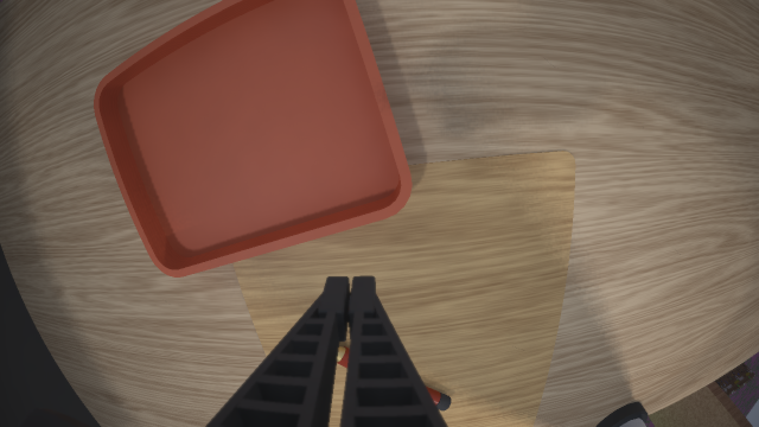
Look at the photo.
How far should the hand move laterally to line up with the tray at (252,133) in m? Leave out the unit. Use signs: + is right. -0.075
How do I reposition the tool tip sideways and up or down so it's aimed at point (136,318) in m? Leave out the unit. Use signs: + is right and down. -0.235, 0.127
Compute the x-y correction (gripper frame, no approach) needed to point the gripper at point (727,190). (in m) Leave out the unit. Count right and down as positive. 0.373, -0.012
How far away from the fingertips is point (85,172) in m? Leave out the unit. 0.282
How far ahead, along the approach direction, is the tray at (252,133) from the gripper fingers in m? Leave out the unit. 0.118
